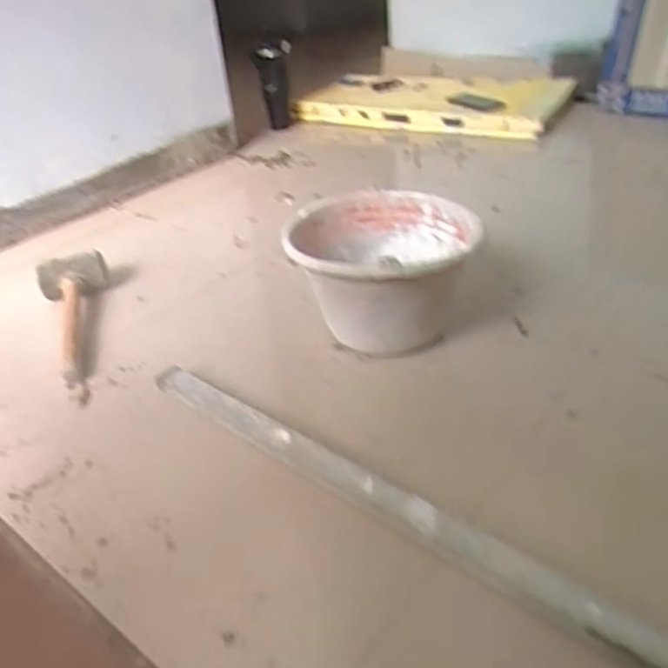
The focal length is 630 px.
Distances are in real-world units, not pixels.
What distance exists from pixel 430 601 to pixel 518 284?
23.60 inches

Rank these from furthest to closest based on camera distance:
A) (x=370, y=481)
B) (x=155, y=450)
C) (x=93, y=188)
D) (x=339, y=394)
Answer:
(x=93, y=188), (x=339, y=394), (x=155, y=450), (x=370, y=481)

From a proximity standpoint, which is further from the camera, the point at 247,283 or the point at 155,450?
the point at 247,283

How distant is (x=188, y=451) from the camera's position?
71.9 cm

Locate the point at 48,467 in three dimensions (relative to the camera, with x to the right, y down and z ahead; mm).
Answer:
(-329, 154, 721)

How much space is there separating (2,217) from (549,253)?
1034 mm

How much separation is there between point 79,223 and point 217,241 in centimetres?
33.9

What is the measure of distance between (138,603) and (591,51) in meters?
2.08

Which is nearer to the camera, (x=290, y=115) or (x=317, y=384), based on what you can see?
(x=317, y=384)

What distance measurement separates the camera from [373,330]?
82.6 cm

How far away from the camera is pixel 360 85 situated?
210.7 centimetres

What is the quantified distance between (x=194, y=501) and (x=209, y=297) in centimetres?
45.7

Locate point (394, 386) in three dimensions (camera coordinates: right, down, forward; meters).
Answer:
(0.076, 0.066, 0.791)

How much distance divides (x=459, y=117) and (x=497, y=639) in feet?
4.78

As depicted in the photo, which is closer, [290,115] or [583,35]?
[290,115]

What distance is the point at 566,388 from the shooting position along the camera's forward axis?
2.522ft

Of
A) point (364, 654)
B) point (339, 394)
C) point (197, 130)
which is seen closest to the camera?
point (364, 654)

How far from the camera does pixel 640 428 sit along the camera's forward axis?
706 mm

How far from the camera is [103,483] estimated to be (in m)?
0.70

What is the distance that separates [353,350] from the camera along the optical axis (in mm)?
858

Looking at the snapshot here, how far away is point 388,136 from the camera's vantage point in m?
1.79

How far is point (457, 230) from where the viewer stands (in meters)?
0.88

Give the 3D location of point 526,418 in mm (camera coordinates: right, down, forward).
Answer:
(223, 98, 726)
